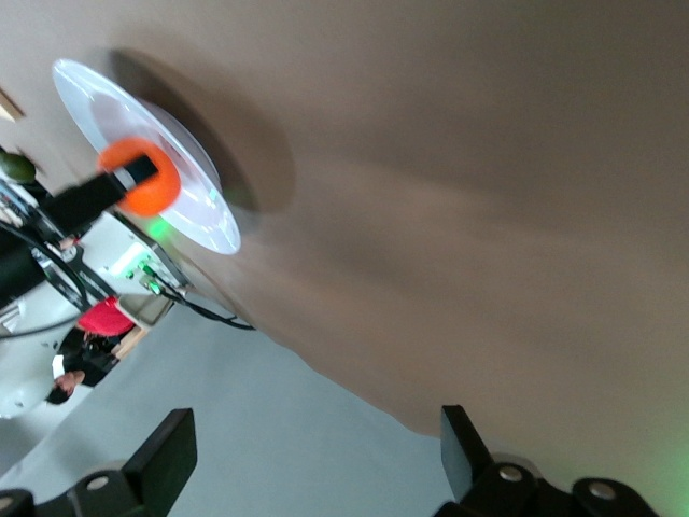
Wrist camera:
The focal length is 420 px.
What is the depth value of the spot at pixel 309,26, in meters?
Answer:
I'd say 0.203 meters.
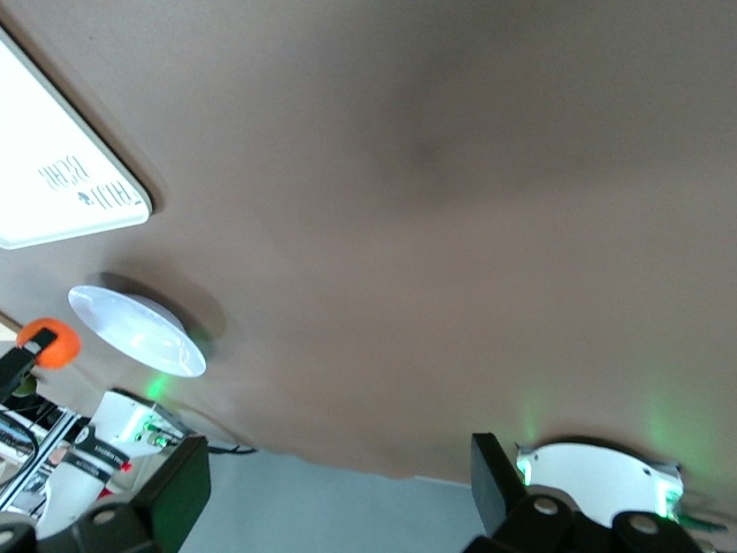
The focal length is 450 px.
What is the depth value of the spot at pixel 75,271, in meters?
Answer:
I'd say 0.649 meters.
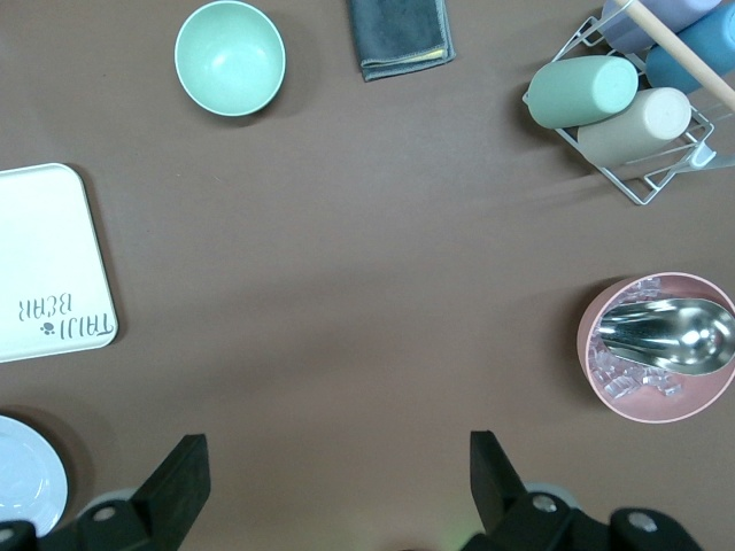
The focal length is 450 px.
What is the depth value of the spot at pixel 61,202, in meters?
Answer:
I'd say 0.620 meters.
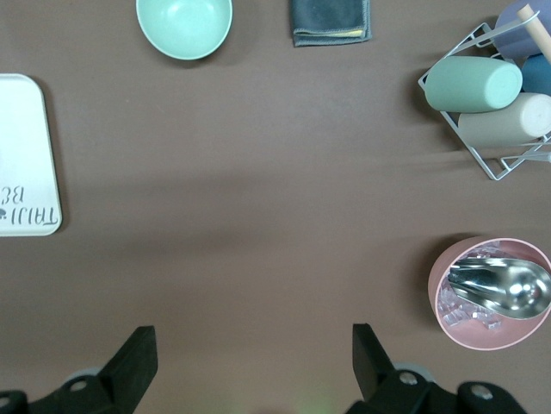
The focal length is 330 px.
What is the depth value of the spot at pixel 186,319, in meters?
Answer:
I'd say 0.633 meters.
